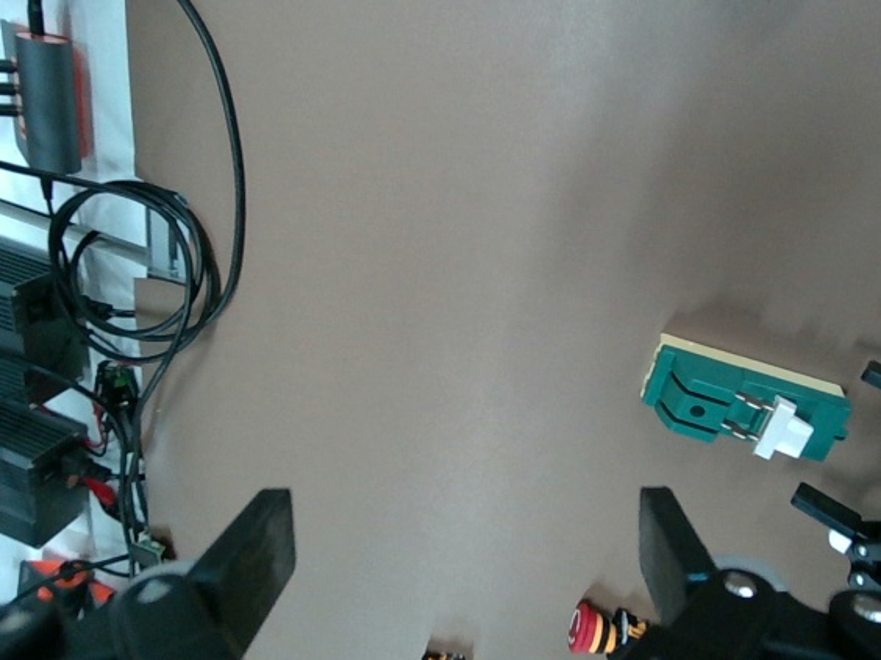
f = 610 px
Q: Quick check: is the switch near 734,397 left or right of the hand in the frame?
A: right
Q: Would you say my fingertips are to the left of the red-capped button near 602,629?
A: yes
Q: Is 3in of forward travel enough to carry the fingertips beyond the point where they line up with the switch near 734,397?
A: no
Q: To head to the red-capped button near 602,629, should the switch near 734,397 move down or up in the image?
A: down
